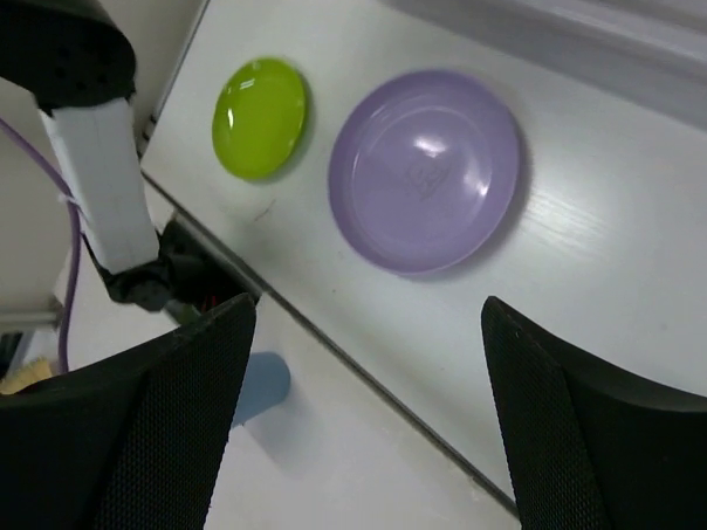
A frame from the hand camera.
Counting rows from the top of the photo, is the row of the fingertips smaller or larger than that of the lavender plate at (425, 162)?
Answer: larger
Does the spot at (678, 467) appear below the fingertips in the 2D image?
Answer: yes
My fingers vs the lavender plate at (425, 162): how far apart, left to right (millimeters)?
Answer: 44 right
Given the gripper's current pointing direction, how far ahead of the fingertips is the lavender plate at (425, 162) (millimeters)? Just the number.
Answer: 277
